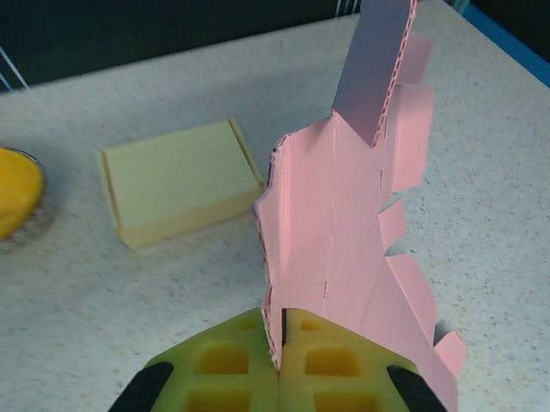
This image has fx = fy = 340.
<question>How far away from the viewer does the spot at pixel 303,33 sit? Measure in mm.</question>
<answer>About 557 millimeters</answer>
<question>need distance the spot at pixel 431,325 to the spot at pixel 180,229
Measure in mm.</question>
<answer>About 267 millimeters</answer>
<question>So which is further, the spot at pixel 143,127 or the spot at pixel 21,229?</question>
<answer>The spot at pixel 143,127</answer>
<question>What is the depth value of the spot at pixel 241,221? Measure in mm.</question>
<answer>About 373 millimeters</answer>
